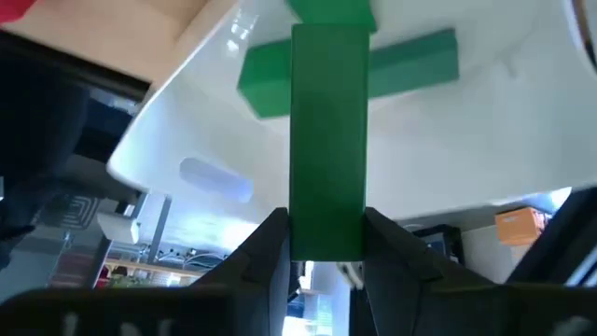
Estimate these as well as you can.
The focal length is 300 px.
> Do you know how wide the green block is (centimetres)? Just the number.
2.3
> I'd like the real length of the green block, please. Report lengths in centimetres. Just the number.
7.2
